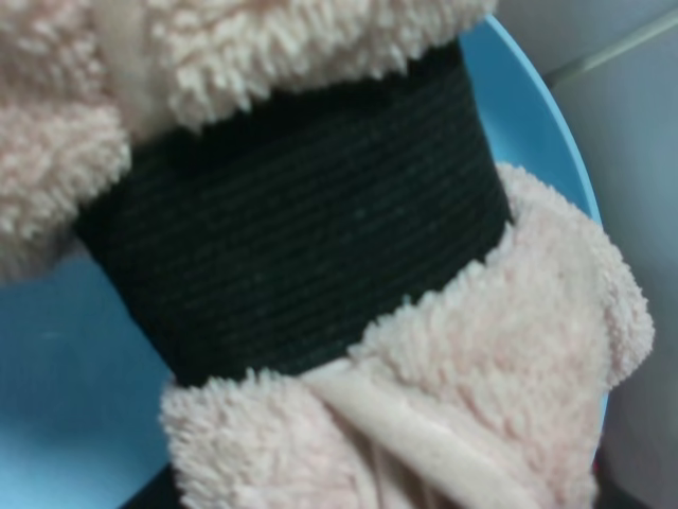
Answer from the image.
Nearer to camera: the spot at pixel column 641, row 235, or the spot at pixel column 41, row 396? The spot at pixel column 41, row 396
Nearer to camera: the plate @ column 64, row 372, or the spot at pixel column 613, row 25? The plate @ column 64, row 372
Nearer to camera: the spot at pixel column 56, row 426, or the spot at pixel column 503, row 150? The spot at pixel column 56, row 426
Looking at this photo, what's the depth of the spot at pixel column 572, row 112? ~24.8cm
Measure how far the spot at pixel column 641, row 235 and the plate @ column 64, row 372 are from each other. ~19.8cm
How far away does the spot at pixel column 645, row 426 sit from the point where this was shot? ~25.8cm
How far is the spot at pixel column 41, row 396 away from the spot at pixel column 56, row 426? ~0.9cm
